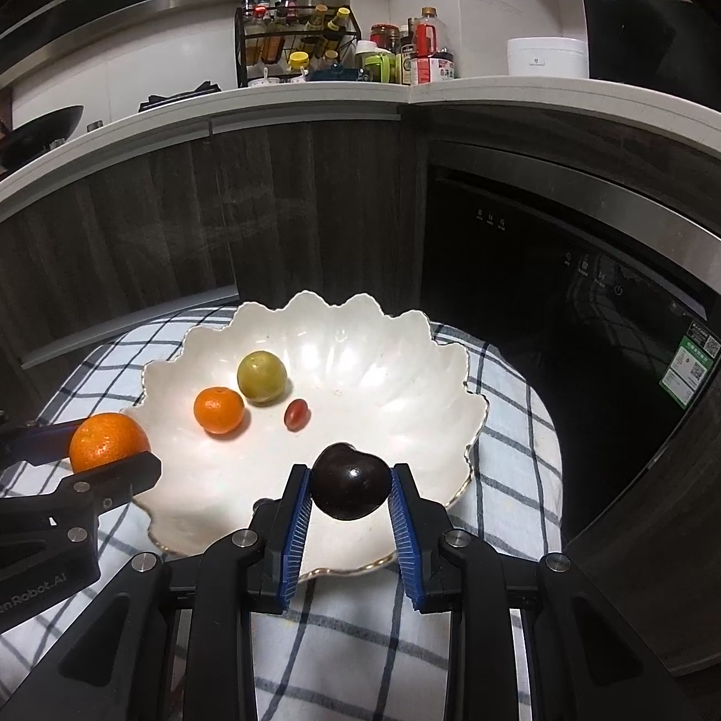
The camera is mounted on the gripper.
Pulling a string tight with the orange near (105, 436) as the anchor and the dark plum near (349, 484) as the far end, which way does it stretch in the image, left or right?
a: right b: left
a
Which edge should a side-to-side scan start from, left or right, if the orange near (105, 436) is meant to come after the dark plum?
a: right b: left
a
